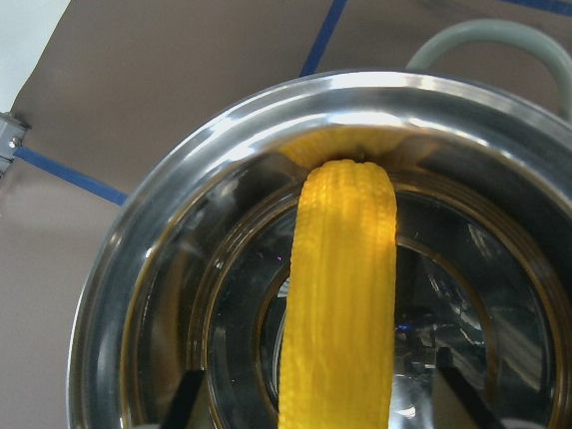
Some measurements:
The picture puts point (363, 232) at a depth of 197 millimeters.
Between point (227, 354) and point (175, 262), the one that lies farther from the camera is point (227, 354).
As far as I can tell, point (467, 248) is 242 millimeters from the camera.
The Euclidean distance from point (95, 228) to point (175, 262) measures 159 millimeters.
